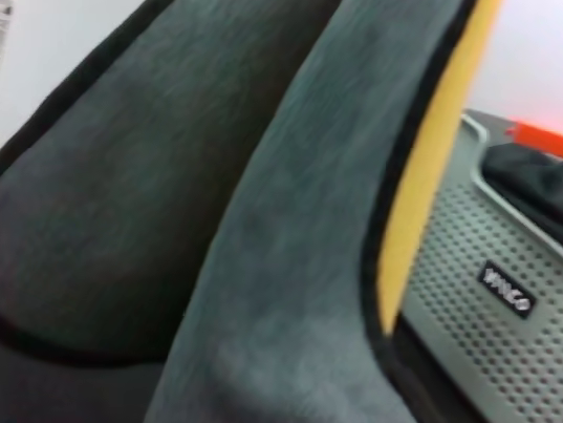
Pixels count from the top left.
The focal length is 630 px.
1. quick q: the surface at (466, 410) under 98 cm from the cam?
Yep.
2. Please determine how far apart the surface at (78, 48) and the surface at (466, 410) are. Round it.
Roughly 52 cm.
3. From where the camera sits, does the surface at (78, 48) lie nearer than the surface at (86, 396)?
Nope.
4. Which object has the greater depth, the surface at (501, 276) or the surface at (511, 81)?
The surface at (511, 81) is farther.
